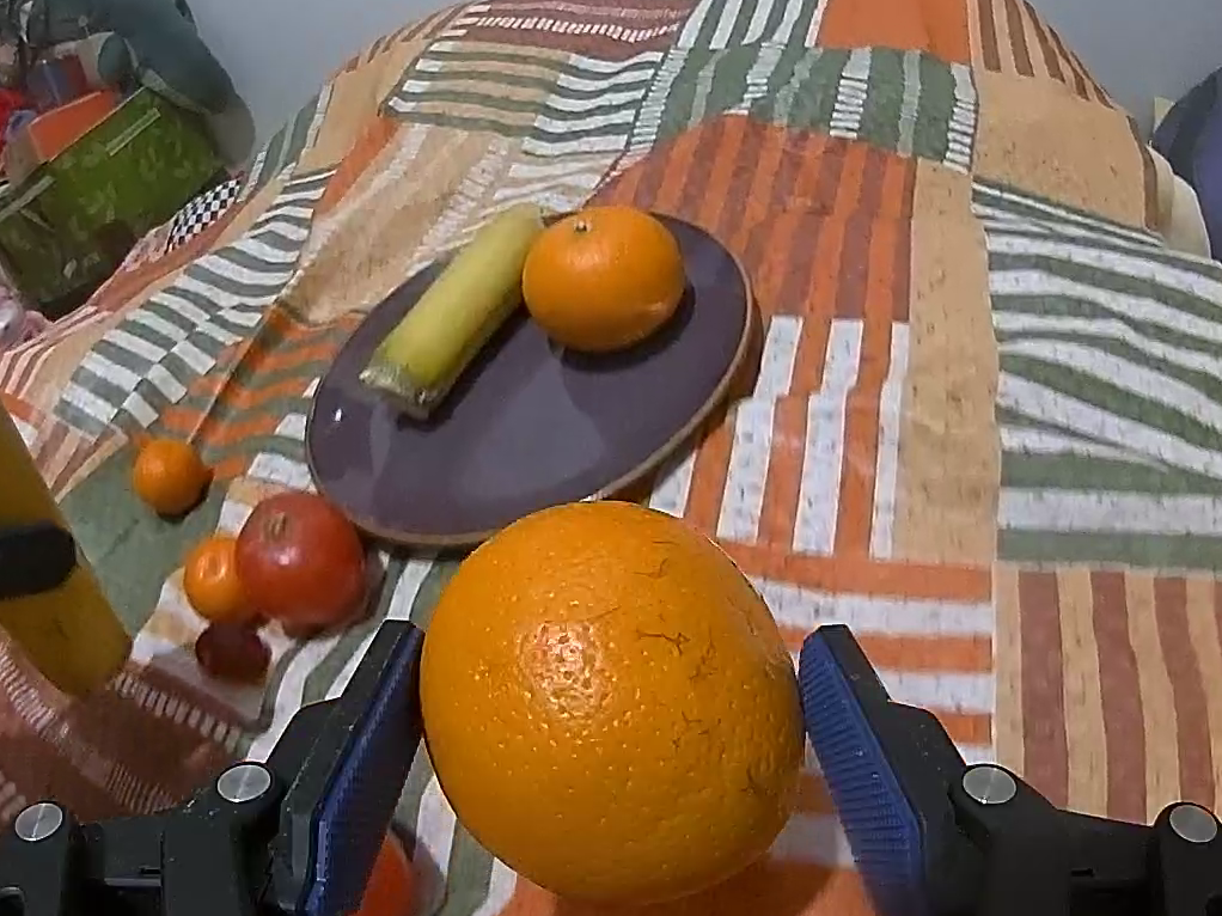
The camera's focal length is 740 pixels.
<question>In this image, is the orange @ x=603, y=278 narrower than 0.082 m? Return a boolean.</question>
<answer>True</answer>
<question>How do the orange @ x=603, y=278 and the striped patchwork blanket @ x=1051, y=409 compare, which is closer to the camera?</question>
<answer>The striped patchwork blanket.</answer>
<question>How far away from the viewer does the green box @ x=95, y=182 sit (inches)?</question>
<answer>Roughly 45.6 in.</answer>
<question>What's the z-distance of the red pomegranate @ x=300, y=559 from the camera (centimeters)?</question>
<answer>Roughly 22.3 cm.</answer>
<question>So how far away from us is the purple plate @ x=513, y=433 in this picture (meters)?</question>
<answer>Roughly 0.283 m.</answer>
